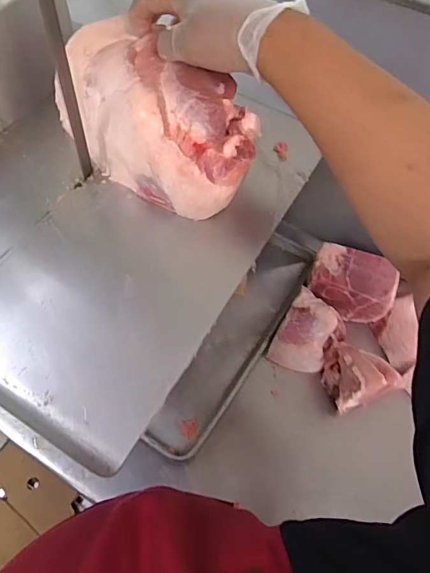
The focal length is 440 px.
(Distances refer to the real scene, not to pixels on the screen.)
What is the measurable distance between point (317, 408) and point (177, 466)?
0.241 m

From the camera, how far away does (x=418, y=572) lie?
1.138 ft

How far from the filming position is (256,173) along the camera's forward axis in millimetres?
454

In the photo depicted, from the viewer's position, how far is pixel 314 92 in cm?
32.2

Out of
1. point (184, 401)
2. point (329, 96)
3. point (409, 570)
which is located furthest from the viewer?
point (184, 401)

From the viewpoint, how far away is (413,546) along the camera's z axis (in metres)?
0.352

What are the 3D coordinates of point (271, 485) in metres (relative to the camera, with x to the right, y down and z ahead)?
(0.083, 0.293, 0.659)

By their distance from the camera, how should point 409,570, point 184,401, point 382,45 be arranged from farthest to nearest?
1. point 184,401
2. point 382,45
3. point 409,570

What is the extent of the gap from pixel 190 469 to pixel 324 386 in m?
0.251

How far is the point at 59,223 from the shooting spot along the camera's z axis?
405mm

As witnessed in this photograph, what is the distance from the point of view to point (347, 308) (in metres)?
0.766

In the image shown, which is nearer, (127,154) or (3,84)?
(127,154)

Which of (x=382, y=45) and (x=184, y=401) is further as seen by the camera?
(x=184, y=401)

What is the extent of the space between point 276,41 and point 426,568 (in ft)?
1.369

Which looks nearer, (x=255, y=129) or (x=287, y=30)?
(x=287, y=30)

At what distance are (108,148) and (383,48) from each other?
17.50 inches

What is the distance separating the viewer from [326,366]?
70.0 centimetres

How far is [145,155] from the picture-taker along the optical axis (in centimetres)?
37.7

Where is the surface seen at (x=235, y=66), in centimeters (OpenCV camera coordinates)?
(1.7, -18.1, 35.1)

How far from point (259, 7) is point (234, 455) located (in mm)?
585

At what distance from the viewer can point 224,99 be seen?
377mm

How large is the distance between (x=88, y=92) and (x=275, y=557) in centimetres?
38.7

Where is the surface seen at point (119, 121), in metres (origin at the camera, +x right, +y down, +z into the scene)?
(-0.083, -0.144, 0.373)
